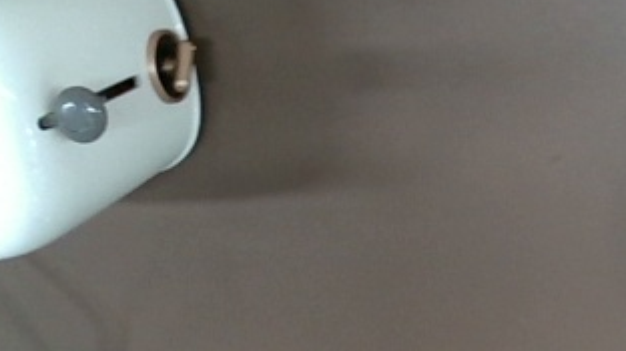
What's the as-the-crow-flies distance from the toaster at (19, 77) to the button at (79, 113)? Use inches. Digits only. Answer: 1.1
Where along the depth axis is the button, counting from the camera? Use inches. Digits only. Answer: 12.8
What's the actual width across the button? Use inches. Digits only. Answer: 0.9
